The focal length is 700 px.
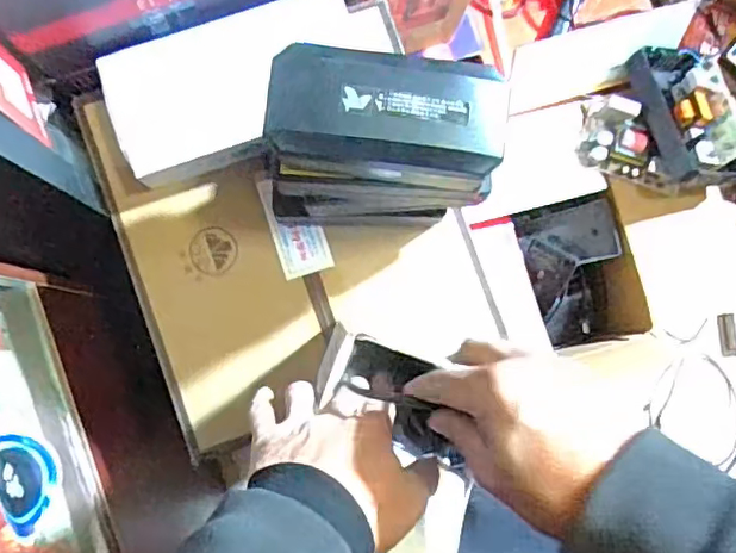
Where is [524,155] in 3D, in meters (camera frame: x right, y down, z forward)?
(0.241, -0.186, 1.081)

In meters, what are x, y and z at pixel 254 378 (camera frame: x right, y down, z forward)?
(-0.113, 0.101, 0.695)

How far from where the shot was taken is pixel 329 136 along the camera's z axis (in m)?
0.483

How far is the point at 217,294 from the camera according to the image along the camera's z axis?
0.701 metres

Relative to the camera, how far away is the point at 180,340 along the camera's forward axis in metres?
0.694

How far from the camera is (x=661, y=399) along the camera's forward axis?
51.68 inches

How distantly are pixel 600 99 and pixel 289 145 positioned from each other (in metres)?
0.699

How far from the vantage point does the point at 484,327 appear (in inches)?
27.74

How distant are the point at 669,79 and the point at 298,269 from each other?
648 millimetres

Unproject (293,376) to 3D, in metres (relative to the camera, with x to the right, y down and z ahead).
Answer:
(-0.074, 0.098, 0.694)

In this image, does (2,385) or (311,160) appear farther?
(2,385)

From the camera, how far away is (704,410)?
131.0 centimetres

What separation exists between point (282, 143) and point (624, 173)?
712 millimetres

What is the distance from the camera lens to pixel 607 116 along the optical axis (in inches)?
40.30

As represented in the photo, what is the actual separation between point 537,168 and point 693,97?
0.235 metres

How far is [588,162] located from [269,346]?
61.1 cm

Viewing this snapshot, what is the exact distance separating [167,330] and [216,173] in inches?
6.42

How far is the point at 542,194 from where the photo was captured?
1.084 m

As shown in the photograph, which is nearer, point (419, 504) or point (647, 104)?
point (419, 504)

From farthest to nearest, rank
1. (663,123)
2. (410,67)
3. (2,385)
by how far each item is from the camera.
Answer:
(663,123)
(2,385)
(410,67)

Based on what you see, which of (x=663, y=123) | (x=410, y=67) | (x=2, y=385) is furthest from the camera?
(x=663, y=123)

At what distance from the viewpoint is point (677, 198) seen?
41.77 inches

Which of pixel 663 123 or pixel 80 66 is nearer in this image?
pixel 80 66
